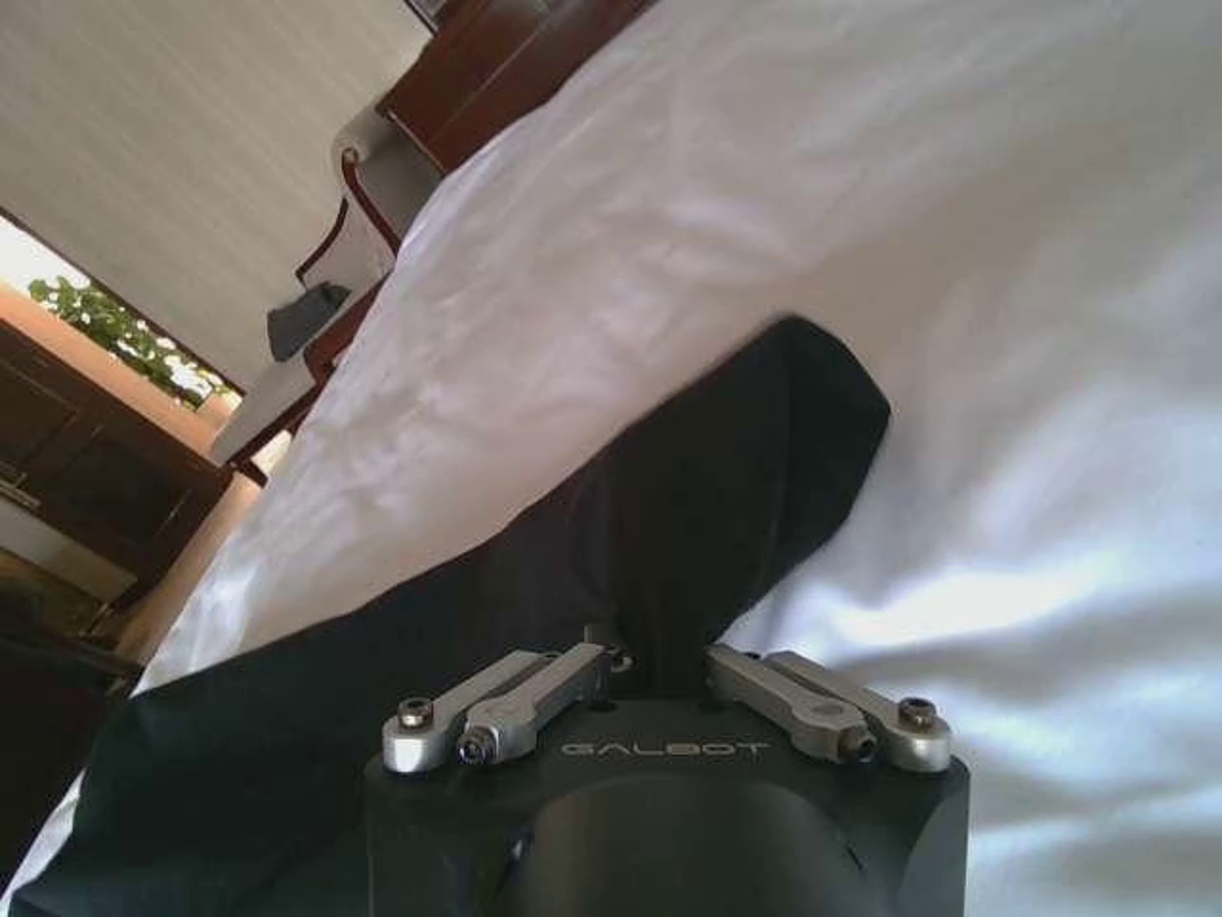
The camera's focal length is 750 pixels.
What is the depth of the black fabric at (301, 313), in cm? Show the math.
True span ≈ 44.4 cm
Edge pixels: (269, 346), (332, 283)
Span in the image = √((332 - 269)² + (346 - 283)²) = 89 px
Distance from the camera = focal length · true span / span in the image = 750 · 44.4 / 89 = 374.2 cm
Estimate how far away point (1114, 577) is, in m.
0.174
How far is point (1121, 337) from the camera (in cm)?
20.9
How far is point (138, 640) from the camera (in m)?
3.777
